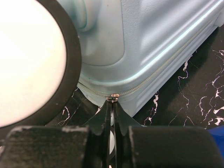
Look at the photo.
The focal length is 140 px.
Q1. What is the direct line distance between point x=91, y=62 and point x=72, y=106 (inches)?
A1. 7.6

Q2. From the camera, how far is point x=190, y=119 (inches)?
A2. 9.2

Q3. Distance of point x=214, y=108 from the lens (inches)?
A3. 9.4

